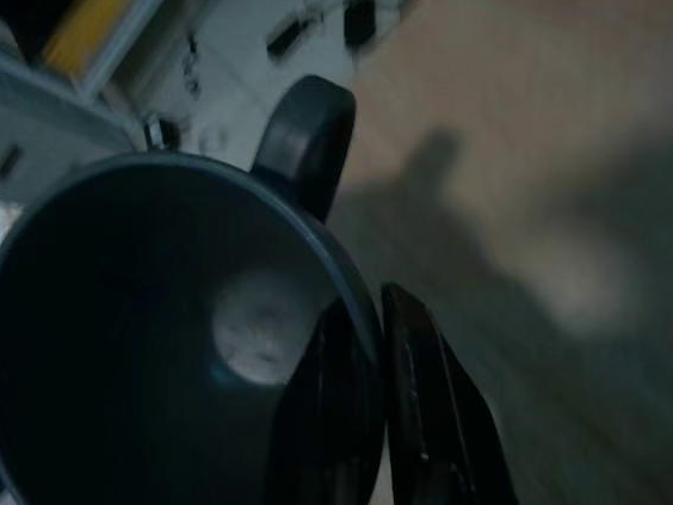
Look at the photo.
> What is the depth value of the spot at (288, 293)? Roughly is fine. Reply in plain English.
The spot at (288, 293) lies at roughly 14 centimeters from the camera.
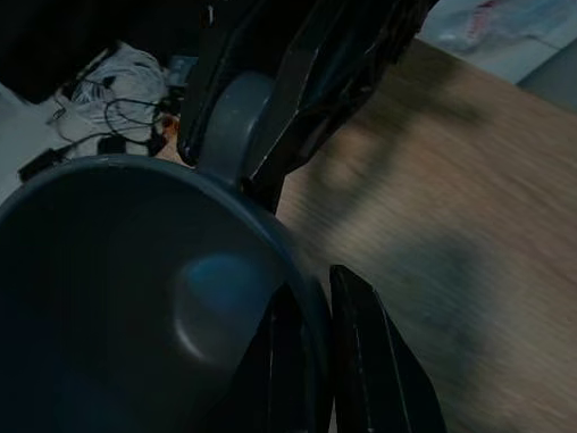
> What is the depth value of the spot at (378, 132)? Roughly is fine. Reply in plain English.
The spot at (378, 132) lies at roughly 30 centimeters from the camera.
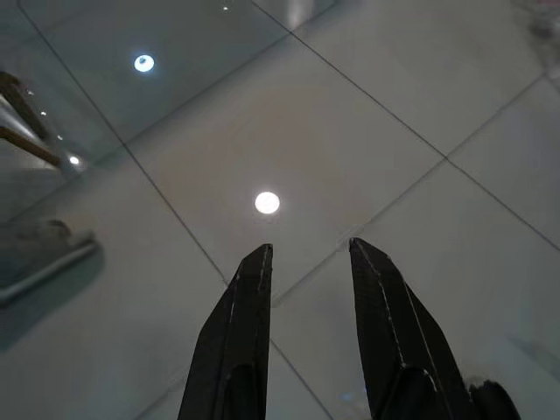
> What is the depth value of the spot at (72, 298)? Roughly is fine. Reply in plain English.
The spot at (72, 298) lies at roughly 81 centimeters from the camera.
